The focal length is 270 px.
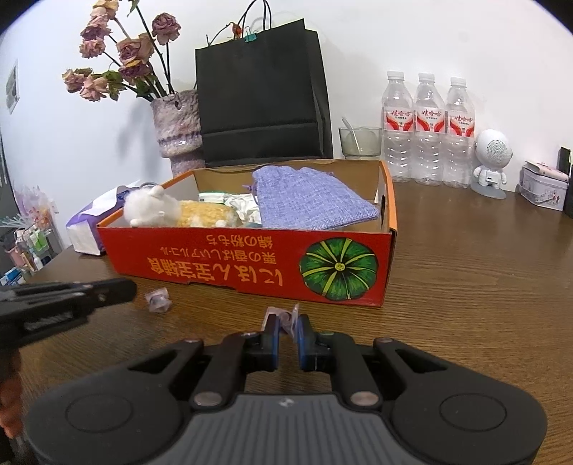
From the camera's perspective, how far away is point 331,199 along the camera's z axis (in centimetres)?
23.0

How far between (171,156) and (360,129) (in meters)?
0.424

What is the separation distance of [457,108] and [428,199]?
199 mm

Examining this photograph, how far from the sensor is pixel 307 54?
1.154 feet

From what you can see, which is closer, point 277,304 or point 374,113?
point 277,304

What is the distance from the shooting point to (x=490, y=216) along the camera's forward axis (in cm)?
33.4

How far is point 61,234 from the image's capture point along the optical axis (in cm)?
128.8

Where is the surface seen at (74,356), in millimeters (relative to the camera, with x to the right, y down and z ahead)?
(-210, 97, 186)

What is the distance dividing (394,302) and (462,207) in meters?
0.278

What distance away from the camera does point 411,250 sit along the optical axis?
27.8 centimetres

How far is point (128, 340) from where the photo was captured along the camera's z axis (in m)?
0.205

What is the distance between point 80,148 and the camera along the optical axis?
0.818 metres

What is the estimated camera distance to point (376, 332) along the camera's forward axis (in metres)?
0.189

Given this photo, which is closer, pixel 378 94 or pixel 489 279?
pixel 489 279

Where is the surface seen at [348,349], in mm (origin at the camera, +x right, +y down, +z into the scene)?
(20, 30, 83)

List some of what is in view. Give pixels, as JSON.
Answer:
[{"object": "wrapped candy", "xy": [288, 319]}]

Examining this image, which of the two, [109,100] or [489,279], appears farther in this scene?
[109,100]

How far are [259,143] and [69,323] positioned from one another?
0.464 meters
